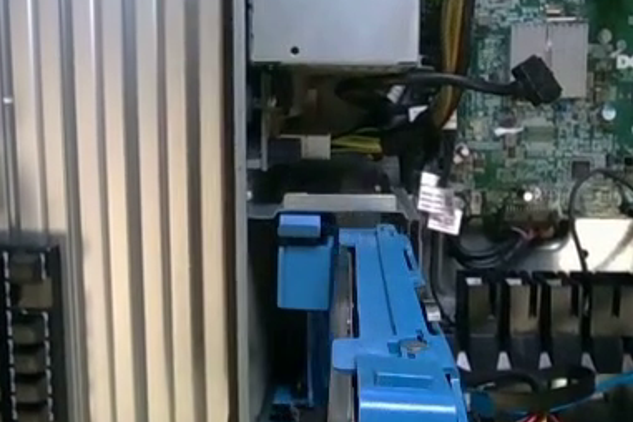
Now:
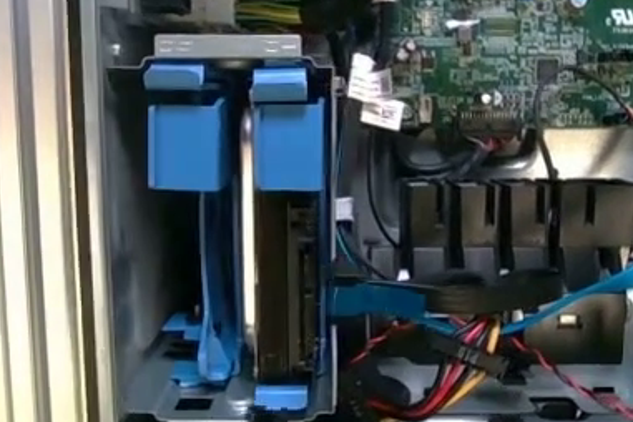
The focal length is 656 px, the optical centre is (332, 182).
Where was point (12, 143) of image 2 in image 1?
[122, 221]
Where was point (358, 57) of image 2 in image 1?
[425, 175]
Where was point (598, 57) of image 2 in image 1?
[625, 160]
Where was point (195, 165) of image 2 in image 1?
[311, 291]
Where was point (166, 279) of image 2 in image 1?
[272, 359]
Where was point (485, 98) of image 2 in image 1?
[527, 195]
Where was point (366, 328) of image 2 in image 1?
hidden
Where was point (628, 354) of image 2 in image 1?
out of view
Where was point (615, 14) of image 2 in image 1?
out of view
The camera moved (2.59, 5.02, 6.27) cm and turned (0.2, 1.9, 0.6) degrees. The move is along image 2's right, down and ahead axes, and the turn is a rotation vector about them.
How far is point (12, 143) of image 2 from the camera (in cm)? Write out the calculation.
Match in image 1: (122, 221)
Lens distortion: small
With the camera's turn undone = (122, 221) rotated by (-0.2, -1.9, -0.6) degrees = (98, 226)
Shift in x = 98 - 12 = 86 px
Pixels from centre = 98 - 332 = -234 px
Depth = (focal length * move right - pixels from centre * move ahead) / shift = (656 * 2.59 - (-234) * 6.27) / 86 = (1699.04 - (-1467.18)) / 86 = 3166.22 / 86 = 36.8 cm
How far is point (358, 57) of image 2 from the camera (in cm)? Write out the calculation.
Match in image 1: (425, 175)
Lens distortion: small
With the camera's turn undone = (425, 175) rotated by (-0.2, -1.9, -0.6) degrees = (403, 176)
Shift in y = 176 - 57 = 119 px
Pixels from centre = 176 - 182 = -6 px
Depth = (focal length * move down - pixels from centre * move ahead) / shift = (656 * 5.02 - (-6) * 6.27) / 119 = (3293.12 - (-37.62)) / 119 = 3330.74 / 119 = 28.0 cm
